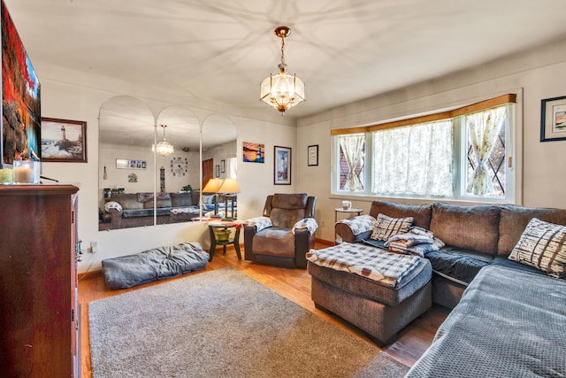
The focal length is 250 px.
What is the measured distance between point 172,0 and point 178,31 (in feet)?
1.26

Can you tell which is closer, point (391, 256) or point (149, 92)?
point (391, 256)

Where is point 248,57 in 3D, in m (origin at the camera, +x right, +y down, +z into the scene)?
(-0.36, -1.37, 2.61)

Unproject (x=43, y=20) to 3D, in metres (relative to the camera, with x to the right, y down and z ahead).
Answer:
(-1.93, -1.36, 2.01)

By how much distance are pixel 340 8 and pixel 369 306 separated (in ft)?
7.30

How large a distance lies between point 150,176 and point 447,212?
3.76 metres

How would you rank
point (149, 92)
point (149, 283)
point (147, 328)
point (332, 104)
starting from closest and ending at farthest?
point (147, 328), point (149, 283), point (149, 92), point (332, 104)

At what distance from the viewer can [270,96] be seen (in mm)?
2195

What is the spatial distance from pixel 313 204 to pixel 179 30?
2.78 meters

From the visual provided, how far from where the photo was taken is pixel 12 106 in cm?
127

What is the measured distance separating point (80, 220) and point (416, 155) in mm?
4453

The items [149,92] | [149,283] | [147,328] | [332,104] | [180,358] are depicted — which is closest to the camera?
[180,358]

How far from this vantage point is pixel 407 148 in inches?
145

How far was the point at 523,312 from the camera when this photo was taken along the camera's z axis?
1.16 metres

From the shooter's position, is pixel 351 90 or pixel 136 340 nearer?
pixel 136 340

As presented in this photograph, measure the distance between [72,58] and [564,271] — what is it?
15.6 feet

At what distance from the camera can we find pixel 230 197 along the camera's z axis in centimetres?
413

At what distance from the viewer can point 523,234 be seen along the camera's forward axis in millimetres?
2145

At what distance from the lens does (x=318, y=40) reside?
2.30 metres

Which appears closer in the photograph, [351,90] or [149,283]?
[149,283]

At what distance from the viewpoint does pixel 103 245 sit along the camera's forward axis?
10.1 ft

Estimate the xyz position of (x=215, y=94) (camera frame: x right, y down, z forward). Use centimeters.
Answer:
(-100, -140, 369)

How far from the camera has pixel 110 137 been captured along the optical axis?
3141mm
